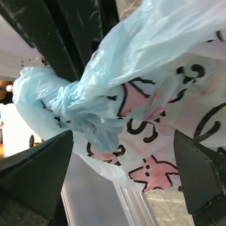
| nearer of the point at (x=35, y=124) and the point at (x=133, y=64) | point at (x=133, y=64) |
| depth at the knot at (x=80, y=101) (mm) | 113 |
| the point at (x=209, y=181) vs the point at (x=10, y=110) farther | point at (x=10, y=110) |
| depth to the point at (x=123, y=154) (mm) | 165 |
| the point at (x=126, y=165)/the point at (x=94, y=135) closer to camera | point at (x=94, y=135) |
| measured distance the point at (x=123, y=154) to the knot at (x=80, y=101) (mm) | 73 |
